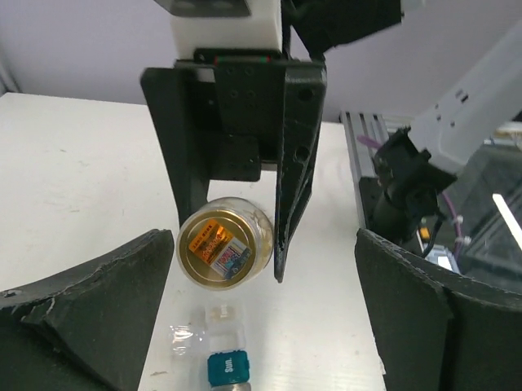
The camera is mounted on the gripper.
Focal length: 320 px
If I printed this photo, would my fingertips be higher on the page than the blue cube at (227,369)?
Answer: yes
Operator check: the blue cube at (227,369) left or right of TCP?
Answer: left
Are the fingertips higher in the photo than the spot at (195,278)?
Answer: yes
